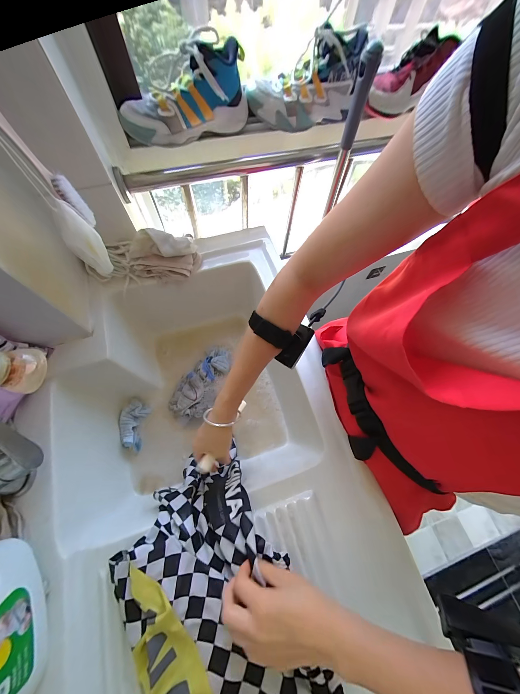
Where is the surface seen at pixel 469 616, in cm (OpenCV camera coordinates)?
(21.2, 27.2, 24.4)

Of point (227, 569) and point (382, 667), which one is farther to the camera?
point (227, 569)

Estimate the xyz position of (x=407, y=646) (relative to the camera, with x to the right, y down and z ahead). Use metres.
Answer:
(0.140, 0.284, 0.230)

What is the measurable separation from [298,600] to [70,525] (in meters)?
0.356

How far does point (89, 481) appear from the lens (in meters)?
0.446

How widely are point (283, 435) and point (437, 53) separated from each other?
0.882m

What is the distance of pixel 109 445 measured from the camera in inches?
20.16

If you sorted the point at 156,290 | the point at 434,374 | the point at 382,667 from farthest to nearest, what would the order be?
the point at 156,290 > the point at 382,667 > the point at 434,374

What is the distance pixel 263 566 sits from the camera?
0.311 metres

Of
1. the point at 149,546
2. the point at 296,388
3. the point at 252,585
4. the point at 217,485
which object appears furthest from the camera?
the point at 296,388

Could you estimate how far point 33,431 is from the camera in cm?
39.1

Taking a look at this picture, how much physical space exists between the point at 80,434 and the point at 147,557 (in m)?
0.260

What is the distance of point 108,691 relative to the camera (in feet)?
1.041

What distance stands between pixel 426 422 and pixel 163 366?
0.591m

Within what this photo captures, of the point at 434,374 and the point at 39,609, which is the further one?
the point at 39,609

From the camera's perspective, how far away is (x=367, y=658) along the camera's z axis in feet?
0.752

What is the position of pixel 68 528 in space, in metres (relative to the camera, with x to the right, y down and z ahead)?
(-0.296, 0.280, 0.374)

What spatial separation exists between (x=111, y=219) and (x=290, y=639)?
65.2cm

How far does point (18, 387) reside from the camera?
0.216 meters

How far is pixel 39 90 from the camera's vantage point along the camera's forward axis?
0.290 metres

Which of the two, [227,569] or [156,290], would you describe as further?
[156,290]

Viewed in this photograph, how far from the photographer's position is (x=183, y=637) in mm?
304

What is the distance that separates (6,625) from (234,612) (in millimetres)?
252
